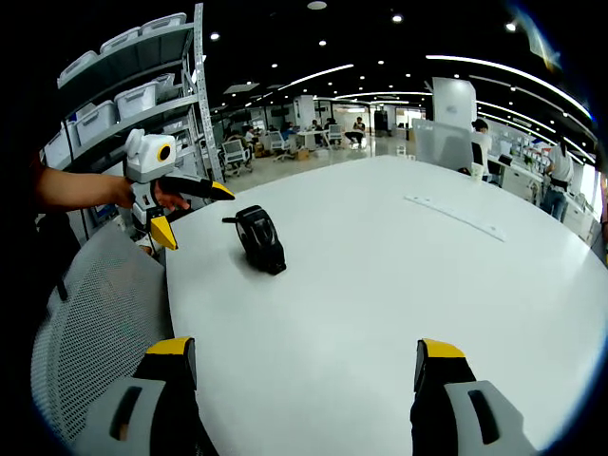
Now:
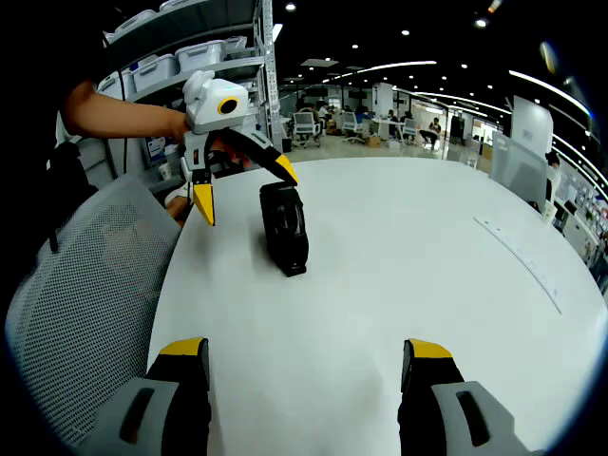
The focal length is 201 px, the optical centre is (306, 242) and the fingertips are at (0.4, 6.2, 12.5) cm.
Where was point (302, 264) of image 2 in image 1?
[282, 263]
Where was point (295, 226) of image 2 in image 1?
[271, 236]
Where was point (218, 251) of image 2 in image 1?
[211, 273]
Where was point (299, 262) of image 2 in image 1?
[279, 262]
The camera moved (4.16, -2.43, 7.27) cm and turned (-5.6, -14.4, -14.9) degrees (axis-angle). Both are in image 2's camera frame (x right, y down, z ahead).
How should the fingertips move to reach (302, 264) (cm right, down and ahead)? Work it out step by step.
Same point in image 1: (282, 263)
Lens distortion: small
Without the rotation = (282, 263) rotated by (5.6, 14.4, 14.9) degrees = (330, 243)
Shift in x = 330 - 302 = 28 px
Pixels from centre = 330 - 306 = 24 px
Depth = (focal length * move right - pixels from centre * move ahead) / shift = (201 * 4.16 - 24 * 7.27) / 28 = (836.16 - 174.48) / 28 = 661.68 / 28 = 23.6 cm
Right of the camera = (x - centre x) * depth / focal length = (302 - 306) * 23.6 / 201 = -0.5 cm
Down from the camera = (y - centre y) * depth / focal length = (264 - 242) * 23.6 / 201 = 2.6 cm
Offset = (right, down, depth) - fingertips = (-0.5, 2.6, 23.6) - (0.4, 6.2, 12.5) = (-0.9, -3.6, 11.1) cm
Would closing now pinch that exact spot? no
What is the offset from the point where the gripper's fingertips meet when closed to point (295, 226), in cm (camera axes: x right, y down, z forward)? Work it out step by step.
Same point in image 1: (271, 236)
Lens distortion: small
Without the rotation = (271, 236) rotated by (5.6, 14.4, 14.9) degrees = (327, 214)
Shift in x = 327 - 295 = 32 px
Pixels from centre = 327 - 306 = 21 px
Depth = (focal length * move right - pixels from centre * move ahead) / shift = (201 * 4.16 - 21 * 7.27) / 32 = (836.16 - 152.67) / 32 = 683.49 / 32 = 21.4 cm
Right of the camera = (x - centre x) * depth / focal length = (295 - 306) * 21.4 / 201 = -1.2 cm
Down from the camera = (y - centre y) * depth / focal length = (226 - 242) * 21.4 / 201 = -1.7 cm
Offset = (right, down, depth) - fingertips = (-1.2, -1.7, 21.4) - (0.4, 6.2, 12.5) = (-1.6, -7.9, 8.9) cm
Would closing now pinch that exact spot? no
